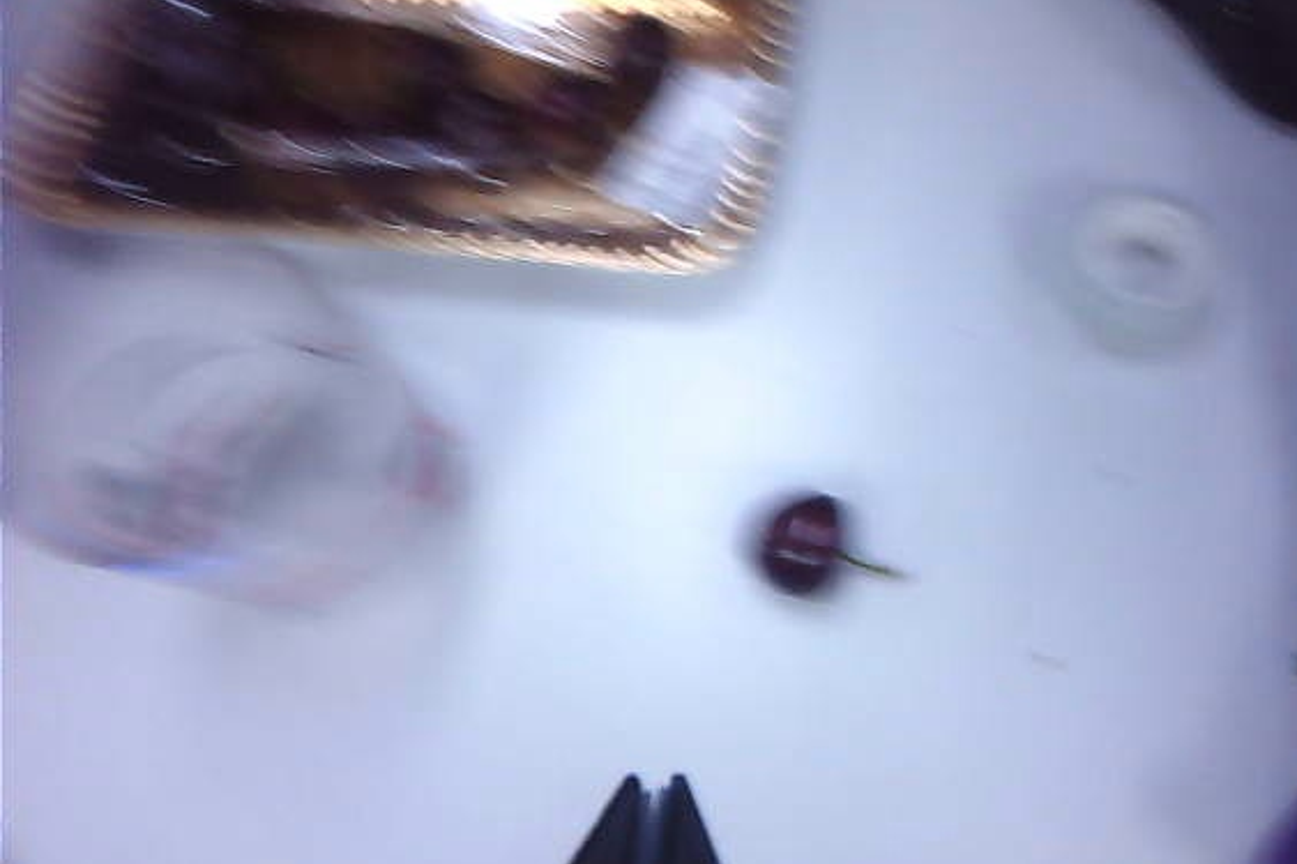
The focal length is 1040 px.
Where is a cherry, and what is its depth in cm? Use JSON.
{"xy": [800, 551], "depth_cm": 27.8}
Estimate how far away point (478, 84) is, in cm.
34.3
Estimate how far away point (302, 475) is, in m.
0.307
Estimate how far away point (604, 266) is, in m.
0.313
